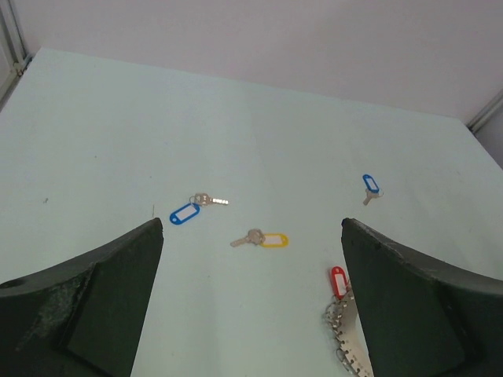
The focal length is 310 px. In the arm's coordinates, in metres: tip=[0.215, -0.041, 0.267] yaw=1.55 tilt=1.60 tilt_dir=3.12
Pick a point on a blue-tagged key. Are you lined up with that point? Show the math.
Blue-tagged key: pixel (182, 215)
Going straight down, the gripper lands at: (193, 355)
Error right in the picture ≈ -0.038 m
Error up in the picture ≈ 0.183 m
Picture right, in the arm's axes = (cos(yaw), sin(yaw)) = (cos(1.55), sin(1.55)) = (0.021, 1.000)
Picture up, in the arm's axes = (-sin(yaw), cos(yaw)) = (-1.000, 0.021)
Move = error right × picture right + error up × picture up = -0.038 × (0.021, 1.000) + 0.183 × (-1.000, 0.021) = (-0.184, -0.034) m
Target = tip + move = (0.215, -0.041) + (-0.184, -0.034) = (0.031, -0.075) m
Distance to move = √((-0.184)² + (-0.034)²) = 0.187 m
Lined up (within 0.02 m)? 0.187 ≥ 0.02, so no
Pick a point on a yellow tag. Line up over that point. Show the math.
Yellow tag: pixel (275, 239)
Going straight down, the gripper lands at: (193, 355)
Error right in the picture ≈ 0.104 m
Error up in the picture ≈ 0.165 m
Picture right, in the arm's axes = (cos(yaw), sin(yaw)) = (cos(1.55), sin(1.55)) = (0.021, 1.000)
Picture up, in the arm's axes = (-sin(yaw), cos(yaw)) = (-1.000, 0.021)
Move = error right × picture right + error up × picture up = 0.104 × (0.021, 1.000) + 0.165 × (-1.000, 0.021) = (-0.163, 0.107) m
Target = tip + move = (0.215, -0.041) + (-0.163, 0.107) = (0.052, 0.066) m
Distance to move = √((-0.163)² + 0.107²) = 0.195 m
Lined up already (within 0.02 m)? 0.195 ≥ 0.02, so no
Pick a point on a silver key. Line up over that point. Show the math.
Silver key: pixel (255, 237)
Going straight down, the gripper lands at: (193, 355)
Error right in the picture ≈ 0.073 m
Error up in the picture ≈ 0.164 m
Picture right, in the arm's axes = (cos(yaw), sin(yaw)) = (cos(1.55), sin(1.55)) = (0.021, 1.000)
Picture up, in the arm's axes = (-sin(yaw), cos(yaw)) = (-1.000, 0.021)
Move = error right × picture right + error up × picture up = 0.073 × (0.021, 1.000) + 0.164 × (-1.000, 0.021) = (-0.162, 0.076) m
Target = tip + move = (0.215, -0.041) + (-0.162, 0.076) = (0.053, 0.035) m
Distance to move = √((-0.162)² + 0.076²) = 0.179 m
Lined up already (within 0.02 m)? 0.179 ≥ 0.02, so no
